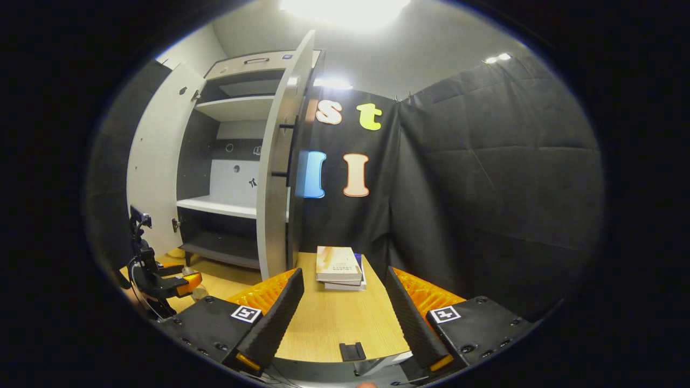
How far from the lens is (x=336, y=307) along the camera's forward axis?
0.504 metres

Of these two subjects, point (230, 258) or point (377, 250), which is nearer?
point (230, 258)

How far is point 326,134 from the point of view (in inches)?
40.09

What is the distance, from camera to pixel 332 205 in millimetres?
1034

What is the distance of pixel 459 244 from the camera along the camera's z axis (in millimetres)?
642

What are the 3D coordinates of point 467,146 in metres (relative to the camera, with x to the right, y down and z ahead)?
(0.582, -0.275, 0.622)

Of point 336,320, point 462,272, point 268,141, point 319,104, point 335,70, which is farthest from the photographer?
point 335,70

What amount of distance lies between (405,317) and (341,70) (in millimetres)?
1774

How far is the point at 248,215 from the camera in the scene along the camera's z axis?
45.7 cm

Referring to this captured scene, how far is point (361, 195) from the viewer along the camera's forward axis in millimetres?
1100

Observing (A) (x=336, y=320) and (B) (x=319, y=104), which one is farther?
(B) (x=319, y=104)

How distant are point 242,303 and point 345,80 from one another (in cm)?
166.7

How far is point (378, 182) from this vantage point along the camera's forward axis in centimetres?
114.9

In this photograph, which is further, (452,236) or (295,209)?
(452,236)

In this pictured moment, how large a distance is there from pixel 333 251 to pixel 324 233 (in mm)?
260

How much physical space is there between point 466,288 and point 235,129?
1.439m

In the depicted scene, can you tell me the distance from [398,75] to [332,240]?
69.22 inches

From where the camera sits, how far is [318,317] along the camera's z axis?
43.8 centimetres

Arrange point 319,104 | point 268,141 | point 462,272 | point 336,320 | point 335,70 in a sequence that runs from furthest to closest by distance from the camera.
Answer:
point 335,70 → point 319,104 → point 462,272 → point 336,320 → point 268,141

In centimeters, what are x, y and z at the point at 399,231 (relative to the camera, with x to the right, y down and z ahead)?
(35.5, 24.6, 103.7)

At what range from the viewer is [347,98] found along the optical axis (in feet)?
3.550

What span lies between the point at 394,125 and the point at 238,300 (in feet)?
4.555

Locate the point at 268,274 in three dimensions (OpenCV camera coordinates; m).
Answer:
(-0.144, 0.167, 0.274)
